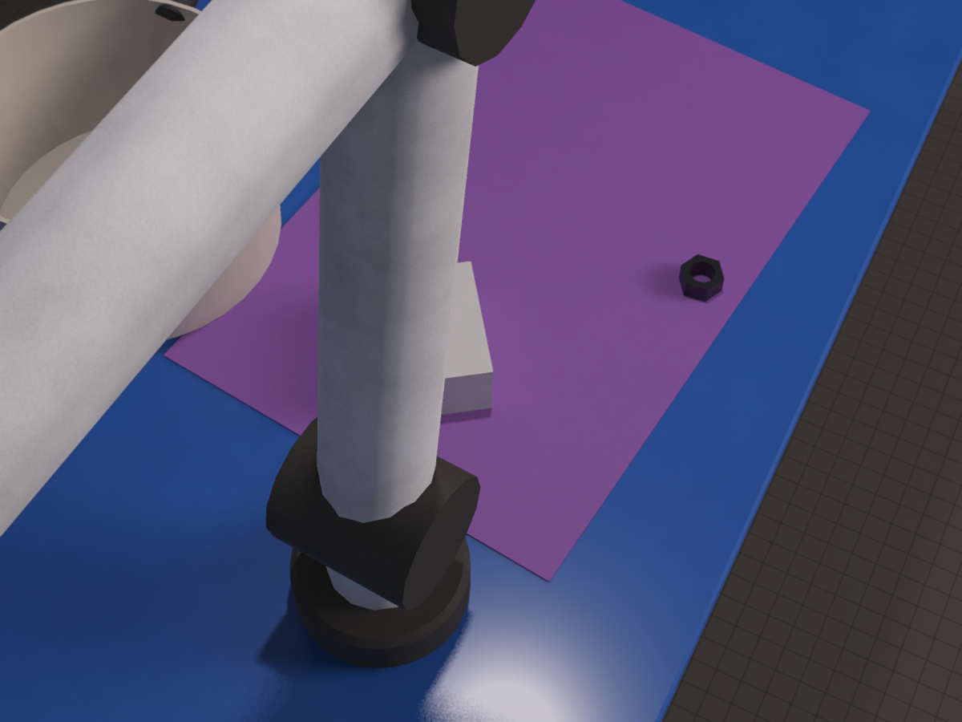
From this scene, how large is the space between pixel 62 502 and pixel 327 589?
0.18 meters

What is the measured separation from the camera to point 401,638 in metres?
0.80

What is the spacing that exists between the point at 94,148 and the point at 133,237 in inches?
1.34

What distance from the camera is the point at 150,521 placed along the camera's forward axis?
2.879 ft

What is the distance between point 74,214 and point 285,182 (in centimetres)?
7.0

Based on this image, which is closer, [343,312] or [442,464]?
[343,312]

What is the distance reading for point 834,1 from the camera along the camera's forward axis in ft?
3.71

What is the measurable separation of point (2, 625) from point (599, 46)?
1.924ft

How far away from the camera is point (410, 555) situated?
2.383 ft

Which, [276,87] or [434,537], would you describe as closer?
[276,87]

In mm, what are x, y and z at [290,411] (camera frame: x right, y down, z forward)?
(-118, 32, 919)

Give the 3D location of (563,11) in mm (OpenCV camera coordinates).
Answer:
(62, -264, 1119)

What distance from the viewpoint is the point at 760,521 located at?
1.94 metres

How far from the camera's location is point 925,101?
3.520 feet

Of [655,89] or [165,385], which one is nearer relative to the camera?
[165,385]

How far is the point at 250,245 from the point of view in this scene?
939mm

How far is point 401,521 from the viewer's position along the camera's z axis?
28.72 inches

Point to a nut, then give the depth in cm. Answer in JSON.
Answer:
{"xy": [704, 269], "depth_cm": 97.6}
